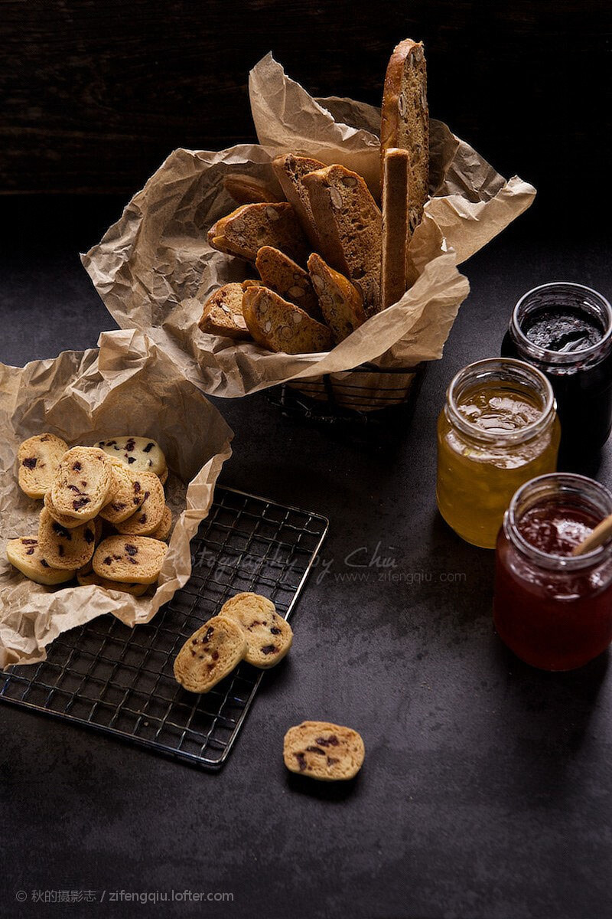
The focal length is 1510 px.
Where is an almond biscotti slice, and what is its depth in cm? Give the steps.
Pixel: (408, 119)
Edges: (403, 42), (412, 231)
Span in the image = √((412 - 403)² + (231 - 42)²) = 189 px
Actual span ≈ 12.2 cm
Depth = focal length × actual span / span in the image = 1510 × 12.2 / 189 = 97.5 cm
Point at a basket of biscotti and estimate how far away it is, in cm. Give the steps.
Pixel: (310, 242)
Edges: (115, 318), (519, 179)
Span in the image = √((519 - 115)² + (318 - 179)²) = 427 px
Actual span ≈ 27.9 cm
Depth = focal length × actual span / span in the image = 1510 × 27.9 / 427 = 98.7 cm
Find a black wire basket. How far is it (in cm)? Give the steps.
Pixel: (353, 395)
Edges: (274, 403), (420, 386)
Span in the image = √((420 - 274)² + (403 - 386)²) = 147 px
Actual span ≈ 9.7 cm
Depth = focal length × actual span / span in the image = 1510 × 9.7 / 147 = 99.6 cm
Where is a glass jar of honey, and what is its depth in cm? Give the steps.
Pixel: (493, 443)
Edges: (463, 538), (516, 360)
Span in the image = √((516 - 463)² + (538 - 360)²) = 186 px
Actual span ≈ 11.2 cm
Depth = focal length × actual span / span in the image = 1510 × 11.2 / 186 = 90.9 cm
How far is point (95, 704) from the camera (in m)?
0.923
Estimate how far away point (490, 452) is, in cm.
89.8
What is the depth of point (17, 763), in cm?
91.6
